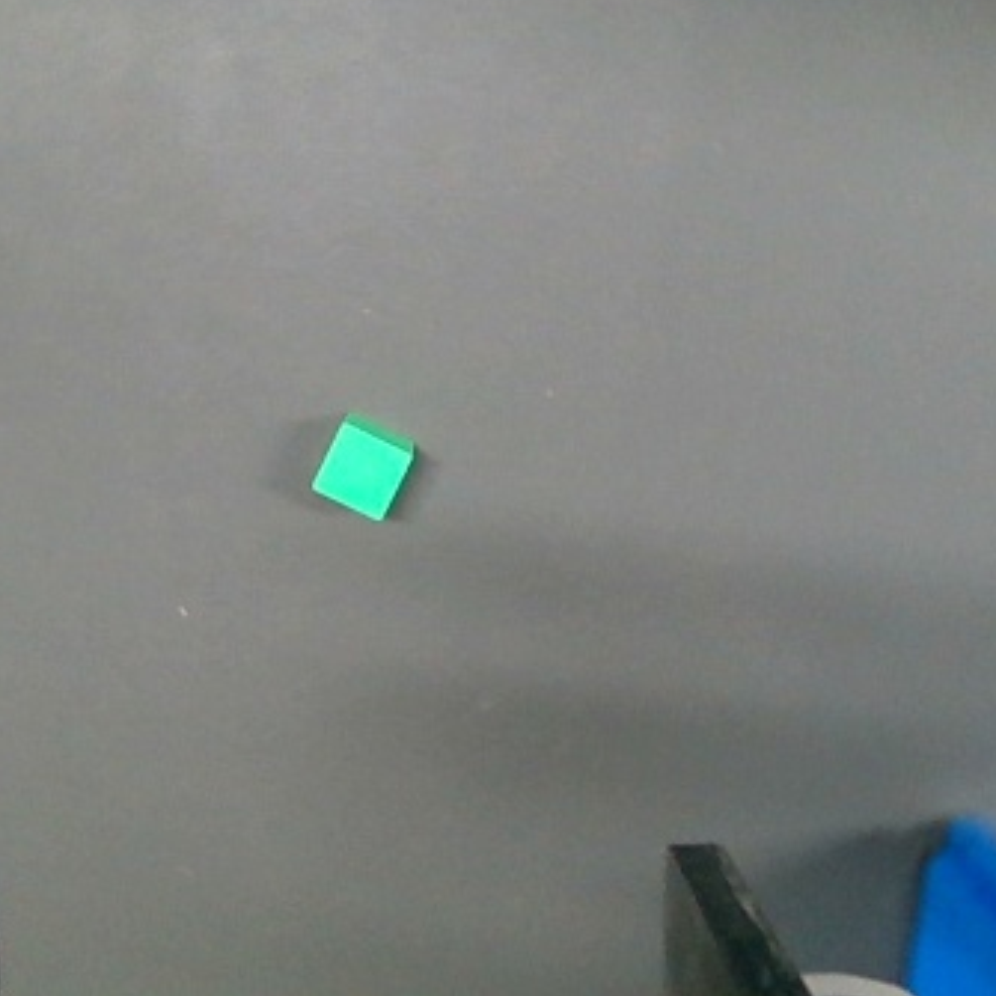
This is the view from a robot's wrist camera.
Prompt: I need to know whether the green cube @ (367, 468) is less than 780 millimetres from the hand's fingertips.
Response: Yes.

